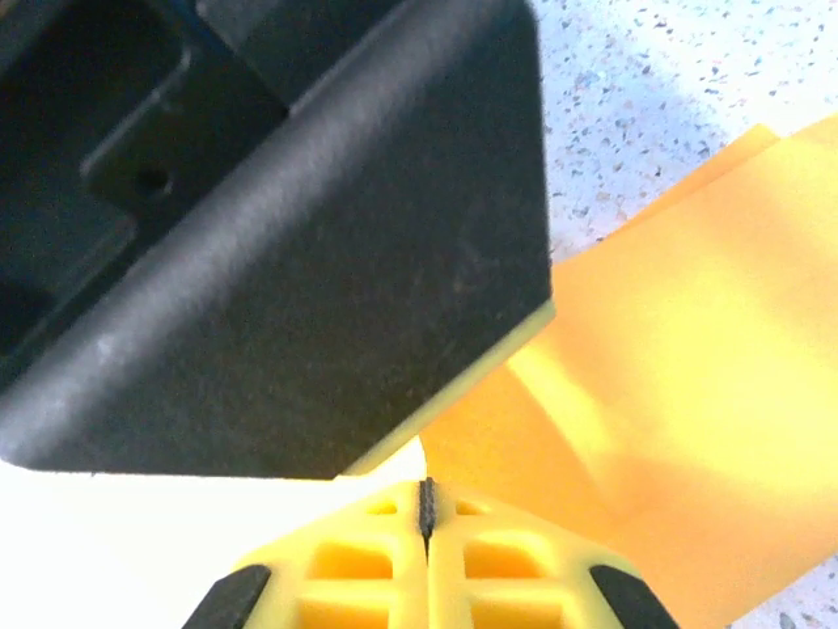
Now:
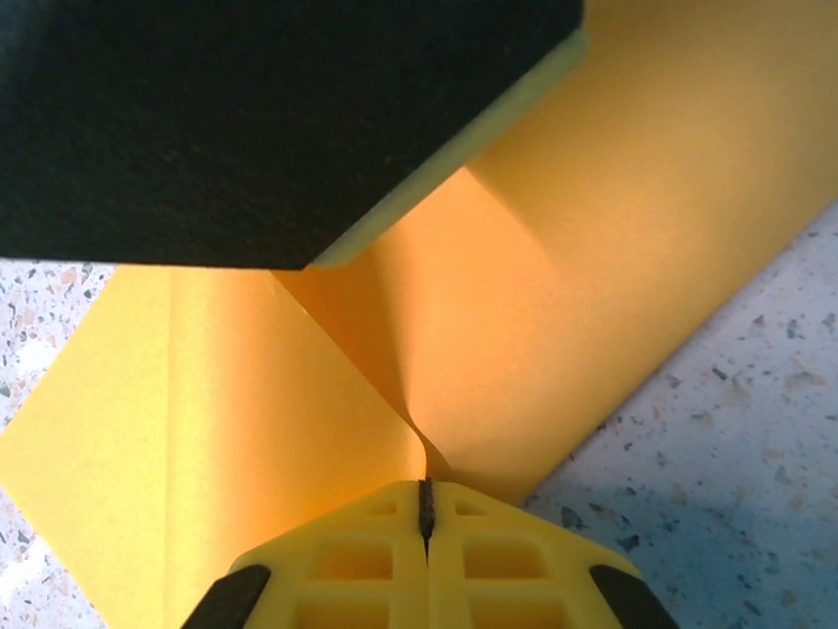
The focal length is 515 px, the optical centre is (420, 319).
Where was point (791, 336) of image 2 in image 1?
out of view
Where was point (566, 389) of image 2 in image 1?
[787, 527]
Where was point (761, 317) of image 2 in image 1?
out of view
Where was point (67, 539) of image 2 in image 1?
hidden
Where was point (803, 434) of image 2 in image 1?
out of view
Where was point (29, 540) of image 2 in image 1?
hidden
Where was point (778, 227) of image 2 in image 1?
out of view
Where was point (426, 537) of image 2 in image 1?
on the gripper
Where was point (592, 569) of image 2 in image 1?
on the gripper
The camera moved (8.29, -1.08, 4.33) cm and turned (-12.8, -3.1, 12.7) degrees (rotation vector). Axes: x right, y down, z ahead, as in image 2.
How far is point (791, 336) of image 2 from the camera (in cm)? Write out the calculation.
Match in image 1: out of view, so can't triangulate
Depth by eye: about 7.8 cm
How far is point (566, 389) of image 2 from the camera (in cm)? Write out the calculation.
Match in image 1: (787, 527)
Lens distortion: small
Without the rotation = (787, 527) rotated by (12.8, 3.1, -12.7) degrees = (837, 323)
Parallax in x = 837 - 566 = 271 px
Pixels from centre = 837 - 420 = 417 px
Depth = (focal length * move right - pixels from centre * move ahead) / parallax = (515 * 8.29 - 417 * 4.33) / 271 = (4269.35 - 1805.61) / 271 = 2463.74 / 271 = 9.1 cm
